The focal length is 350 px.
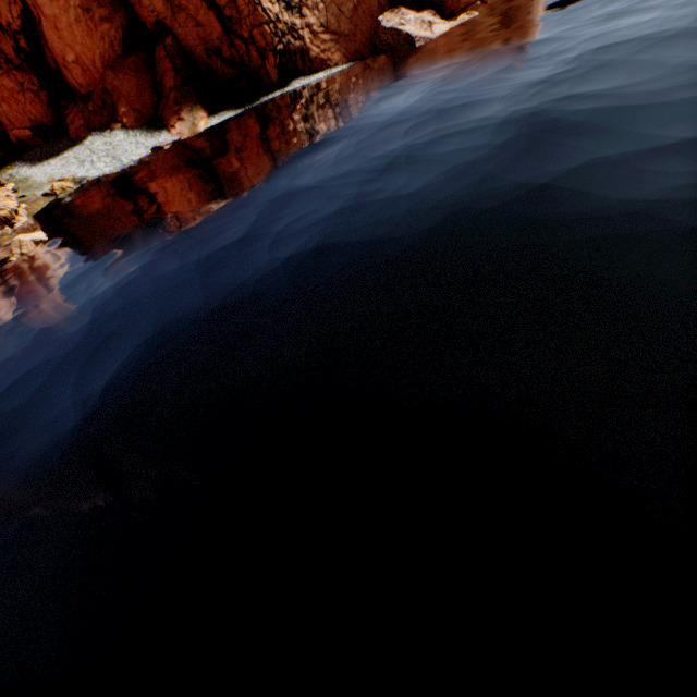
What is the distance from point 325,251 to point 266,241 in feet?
10.5

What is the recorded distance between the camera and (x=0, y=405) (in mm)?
11203

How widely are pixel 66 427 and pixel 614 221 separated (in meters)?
15.7

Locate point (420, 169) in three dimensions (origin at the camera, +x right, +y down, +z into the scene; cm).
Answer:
(302, -747, 1454)

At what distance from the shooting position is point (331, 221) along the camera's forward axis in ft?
44.2

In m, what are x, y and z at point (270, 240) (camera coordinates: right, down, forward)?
(-3.11, -4.32, 13.90)

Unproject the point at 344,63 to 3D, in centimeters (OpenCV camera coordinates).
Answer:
(-40, -2952, 3612)

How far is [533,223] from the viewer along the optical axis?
1005cm

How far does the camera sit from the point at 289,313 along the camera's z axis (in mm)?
10328

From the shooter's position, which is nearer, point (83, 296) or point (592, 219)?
point (592, 219)

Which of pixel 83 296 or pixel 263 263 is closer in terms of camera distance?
pixel 263 263

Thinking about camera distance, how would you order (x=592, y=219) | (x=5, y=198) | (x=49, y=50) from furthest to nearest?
(x=49, y=50), (x=5, y=198), (x=592, y=219)

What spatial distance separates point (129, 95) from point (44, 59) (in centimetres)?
1555

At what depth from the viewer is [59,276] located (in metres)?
17.7

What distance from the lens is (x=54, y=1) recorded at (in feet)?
113

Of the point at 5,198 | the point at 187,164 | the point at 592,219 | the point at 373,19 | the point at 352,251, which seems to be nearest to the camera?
the point at 592,219

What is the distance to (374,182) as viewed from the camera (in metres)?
14.9

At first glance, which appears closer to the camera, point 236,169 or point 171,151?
point 236,169

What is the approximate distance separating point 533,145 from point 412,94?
12897 mm

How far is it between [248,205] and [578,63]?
720 inches

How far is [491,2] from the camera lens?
124ft

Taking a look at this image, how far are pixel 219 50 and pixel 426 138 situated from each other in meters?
31.9

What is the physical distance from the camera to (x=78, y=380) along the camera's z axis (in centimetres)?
1091
